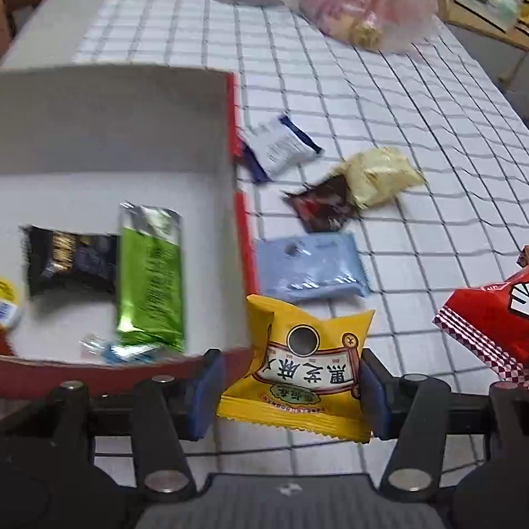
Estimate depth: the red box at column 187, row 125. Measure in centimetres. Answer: Approx. 31.5 centimetres
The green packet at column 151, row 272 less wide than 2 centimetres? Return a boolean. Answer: False
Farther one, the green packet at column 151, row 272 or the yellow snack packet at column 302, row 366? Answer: The green packet
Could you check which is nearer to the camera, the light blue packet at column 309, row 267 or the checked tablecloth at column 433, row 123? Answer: The light blue packet
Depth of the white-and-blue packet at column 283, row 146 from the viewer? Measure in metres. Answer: Approx. 0.386 metres
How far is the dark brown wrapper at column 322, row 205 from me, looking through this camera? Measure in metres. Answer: Approx. 0.339 metres
